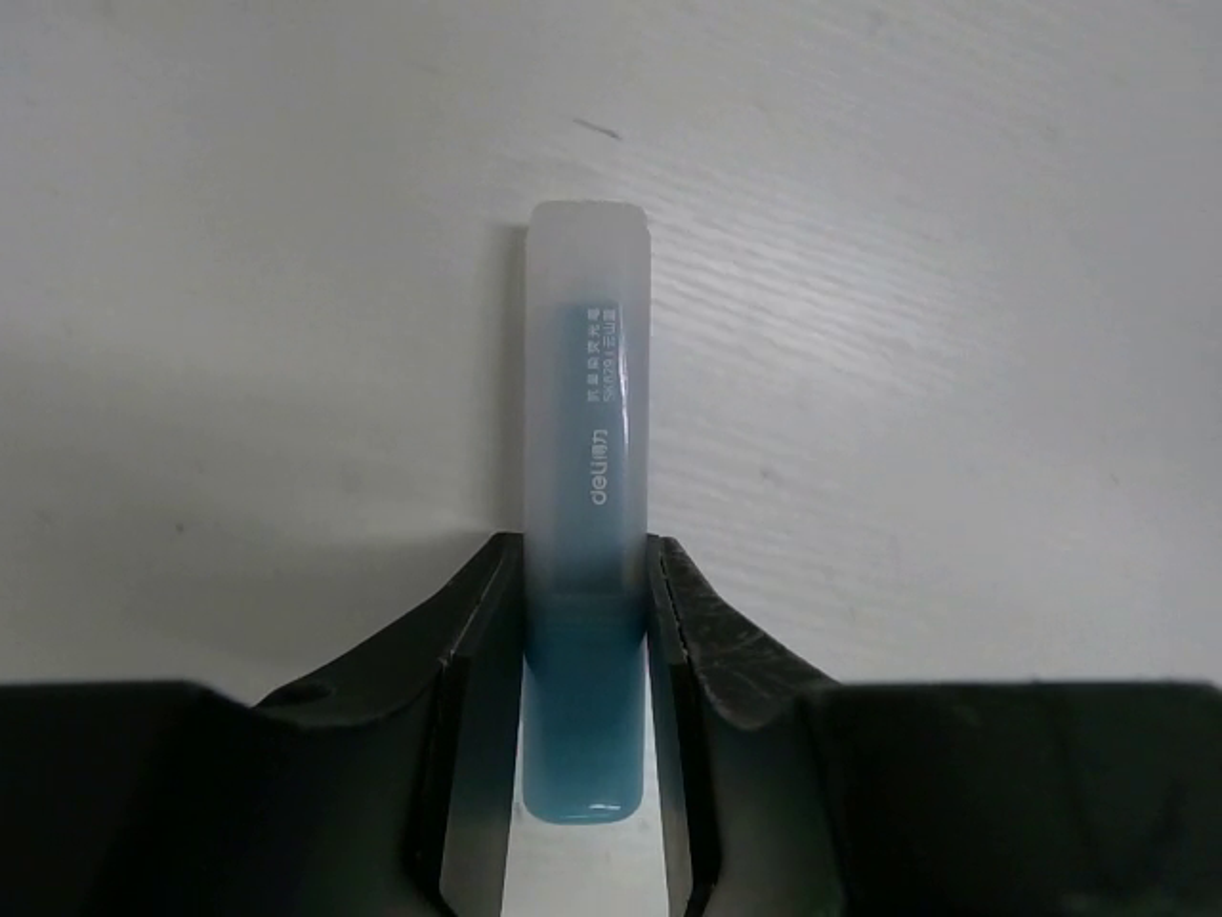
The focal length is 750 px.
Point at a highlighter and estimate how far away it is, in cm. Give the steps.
Pixel: (587, 249)
Edge pixels: (585, 822), (588, 203)
Apparent span = √((588 − 585)² + (822 − 203)²) = 619 px
True span ≈ 12.1 cm
Distance = focal length × true span / apparent span = 750 × 12.1 / 619 = 14.7 cm
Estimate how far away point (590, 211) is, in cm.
14.6
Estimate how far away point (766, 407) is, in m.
0.169
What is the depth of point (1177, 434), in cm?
19.5
